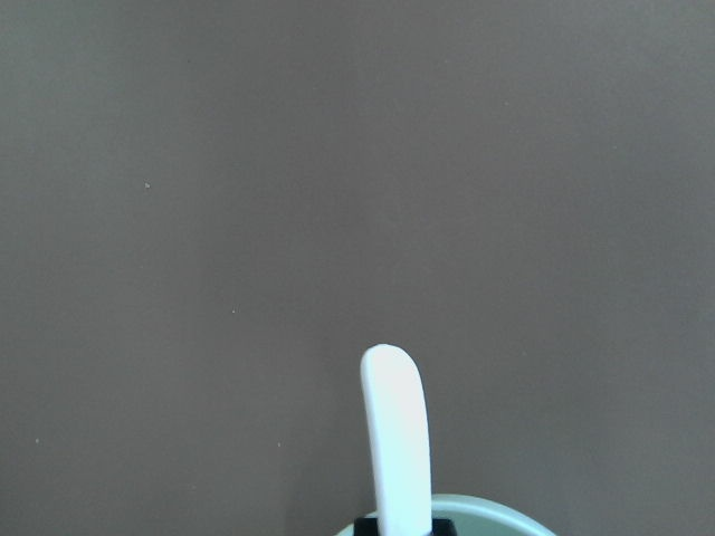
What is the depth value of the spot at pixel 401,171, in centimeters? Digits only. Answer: 26.1
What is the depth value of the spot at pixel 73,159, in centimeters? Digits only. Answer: 32.7
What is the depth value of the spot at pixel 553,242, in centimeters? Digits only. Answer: 23.7
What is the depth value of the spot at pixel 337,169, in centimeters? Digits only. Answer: 27.2
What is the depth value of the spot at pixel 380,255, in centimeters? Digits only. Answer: 26.2
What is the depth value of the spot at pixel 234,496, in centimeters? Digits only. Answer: 27.7
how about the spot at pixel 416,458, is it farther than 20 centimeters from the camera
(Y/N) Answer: N
